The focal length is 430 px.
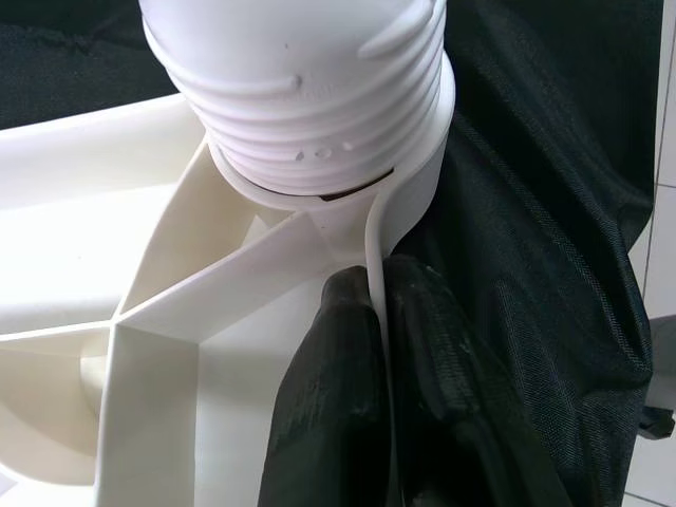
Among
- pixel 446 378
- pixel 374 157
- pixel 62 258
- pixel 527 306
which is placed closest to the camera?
pixel 446 378

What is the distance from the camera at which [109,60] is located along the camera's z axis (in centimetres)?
15.6

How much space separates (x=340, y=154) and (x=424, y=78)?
0.060ft

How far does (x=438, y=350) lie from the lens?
6.2 centimetres

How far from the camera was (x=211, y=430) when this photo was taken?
0.12 metres

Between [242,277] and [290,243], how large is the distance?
0.02 m

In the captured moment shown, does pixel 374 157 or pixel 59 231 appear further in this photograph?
pixel 59 231

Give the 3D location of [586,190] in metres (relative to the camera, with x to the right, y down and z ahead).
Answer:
(0.064, -0.016, 0.111)

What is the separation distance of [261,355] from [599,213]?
0.10 meters

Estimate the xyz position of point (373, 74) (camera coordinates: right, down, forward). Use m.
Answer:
(0.005, -0.027, 0.065)

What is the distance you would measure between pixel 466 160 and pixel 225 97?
2.94 inches

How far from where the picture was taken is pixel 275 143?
0.238 ft

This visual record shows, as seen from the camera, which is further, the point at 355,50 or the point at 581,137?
the point at 581,137

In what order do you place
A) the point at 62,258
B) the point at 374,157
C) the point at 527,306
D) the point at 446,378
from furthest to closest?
1. the point at 62,258
2. the point at 527,306
3. the point at 374,157
4. the point at 446,378

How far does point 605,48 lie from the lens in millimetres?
122

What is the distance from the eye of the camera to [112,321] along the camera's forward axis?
0.346 ft

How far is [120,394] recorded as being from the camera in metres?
0.10

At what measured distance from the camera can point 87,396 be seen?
143 millimetres

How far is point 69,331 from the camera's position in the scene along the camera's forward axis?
0.401 ft

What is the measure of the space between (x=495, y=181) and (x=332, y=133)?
65mm

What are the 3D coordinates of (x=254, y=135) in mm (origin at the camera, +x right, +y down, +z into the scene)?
(-15, -19, 72)

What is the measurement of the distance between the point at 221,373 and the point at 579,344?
3.80 inches

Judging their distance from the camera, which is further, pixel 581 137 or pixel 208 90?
pixel 581 137
